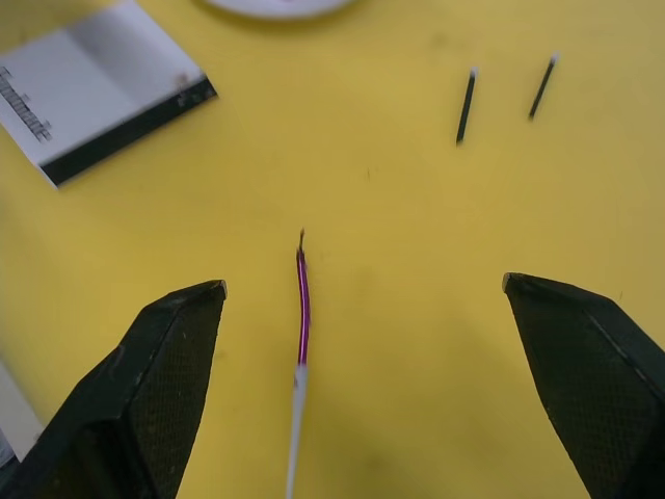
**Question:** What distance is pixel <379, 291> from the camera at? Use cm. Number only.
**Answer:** 16.4

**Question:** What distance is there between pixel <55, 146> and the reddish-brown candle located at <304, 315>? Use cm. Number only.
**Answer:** 13.2

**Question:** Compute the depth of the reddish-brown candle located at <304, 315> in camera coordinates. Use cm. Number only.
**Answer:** 15.8

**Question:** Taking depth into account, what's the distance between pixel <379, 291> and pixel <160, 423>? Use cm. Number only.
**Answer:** 10.9

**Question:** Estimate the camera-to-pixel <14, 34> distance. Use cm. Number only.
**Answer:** 20.1

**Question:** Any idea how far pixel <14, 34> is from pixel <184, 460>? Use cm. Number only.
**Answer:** 23.4

